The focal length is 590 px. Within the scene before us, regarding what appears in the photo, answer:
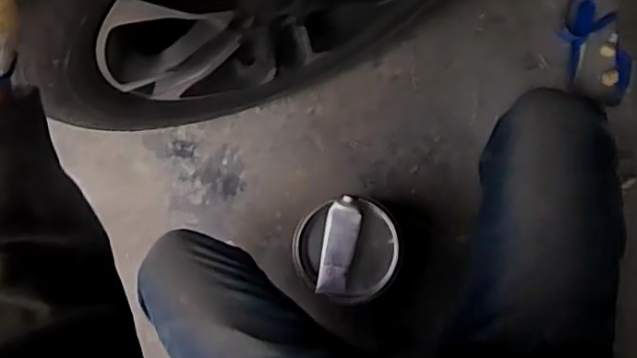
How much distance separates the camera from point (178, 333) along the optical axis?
2.372 feet

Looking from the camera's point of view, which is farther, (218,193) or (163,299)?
(218,193)

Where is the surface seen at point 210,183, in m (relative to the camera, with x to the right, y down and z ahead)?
(-0.184, 0.007, 0.997)

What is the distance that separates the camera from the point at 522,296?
0.640 meters

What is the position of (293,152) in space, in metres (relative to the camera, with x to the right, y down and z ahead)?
(-0.043, -0.044, 0.986)

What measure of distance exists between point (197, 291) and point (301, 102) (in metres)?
0.396

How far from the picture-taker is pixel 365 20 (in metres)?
0.847

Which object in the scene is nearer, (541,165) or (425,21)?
(541,165)

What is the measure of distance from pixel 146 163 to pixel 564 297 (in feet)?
2.284

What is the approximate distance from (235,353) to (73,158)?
0.524 meters

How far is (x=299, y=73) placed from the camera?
90.3 cm

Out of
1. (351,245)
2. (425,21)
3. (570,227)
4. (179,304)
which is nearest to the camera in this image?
(570,227)

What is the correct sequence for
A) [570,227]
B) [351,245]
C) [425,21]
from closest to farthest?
[570,227] → [351,245] → [425,21]

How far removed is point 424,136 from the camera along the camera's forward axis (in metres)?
0.974

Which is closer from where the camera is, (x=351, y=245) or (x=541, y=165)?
(x=541, y=165)

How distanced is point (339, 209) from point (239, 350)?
0.229m

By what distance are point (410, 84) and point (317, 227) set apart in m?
0.309

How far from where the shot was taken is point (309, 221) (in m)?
0.824

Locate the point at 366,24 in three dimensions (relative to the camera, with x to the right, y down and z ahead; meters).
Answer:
(0.070, -0.225, 0.856)

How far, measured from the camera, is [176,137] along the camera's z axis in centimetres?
100.1

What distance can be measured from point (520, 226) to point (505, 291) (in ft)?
0.243

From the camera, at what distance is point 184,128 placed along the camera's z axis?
100.0cm

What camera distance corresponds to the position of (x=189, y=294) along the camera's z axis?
732 mm
